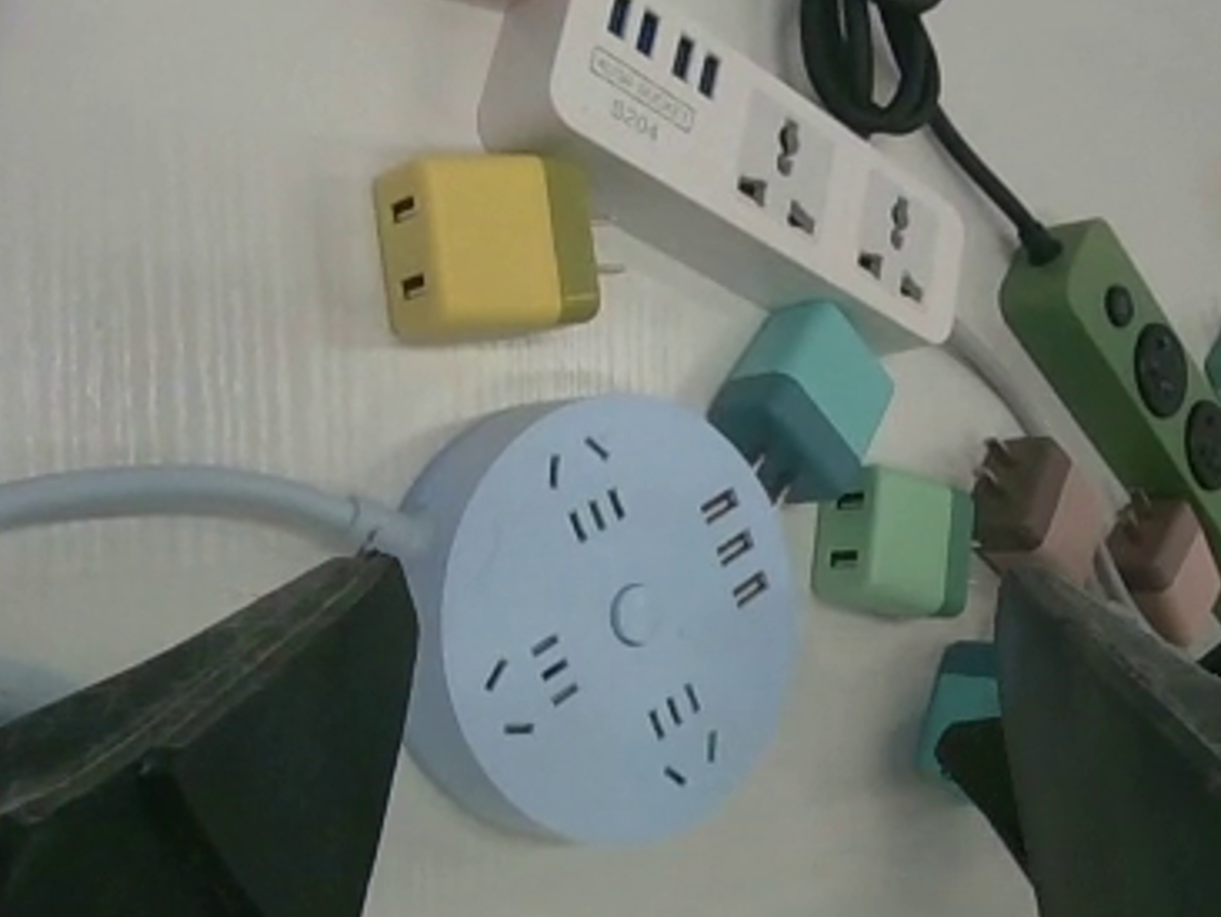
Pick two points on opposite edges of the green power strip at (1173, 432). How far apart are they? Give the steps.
True span: about 5.2 cm
Endpoints: (1113, 471), (1220, 403)
Apparent span = sqrt((1220 - 1113)^2 + (471 - 403)^2) = 127 px
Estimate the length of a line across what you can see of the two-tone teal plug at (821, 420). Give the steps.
True span: about 5.0 cm
Endpoints: (754, 337), (863, 473)
Apparent span = sqrt((863 - 754)^2 + (473 - 337)^2) = 174 px
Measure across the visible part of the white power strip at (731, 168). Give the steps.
True span: about 5.6 cm
Endpoints: (678, 257), (784, 83)
Apparent span = sqrt((784 - 678)^2 + (257 - 83)^2) = 204 px
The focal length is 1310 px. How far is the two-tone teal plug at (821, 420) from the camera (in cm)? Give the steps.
Distance from the camera = focal length * true span / apparent span = 1310 * 5.0 / 174 = 37.6 cm
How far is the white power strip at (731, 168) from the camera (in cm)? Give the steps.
Distance from the camera = focal length * true span / apparent span = 1310 * 5.6 / 204 = 36.0 cm
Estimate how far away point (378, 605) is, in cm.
13.4
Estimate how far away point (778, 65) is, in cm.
40.6
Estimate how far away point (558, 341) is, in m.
0.340
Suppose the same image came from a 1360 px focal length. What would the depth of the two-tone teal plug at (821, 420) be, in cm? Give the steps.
Distance from the camera = focal length * true span / apparent span = 1360 * 5.0 / 174 = 39.1 cm
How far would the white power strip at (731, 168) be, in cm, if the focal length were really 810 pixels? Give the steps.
Distance from the camera = focal length * true span / apparent span = 810 * 5.6 / 204 = 22.2 cm
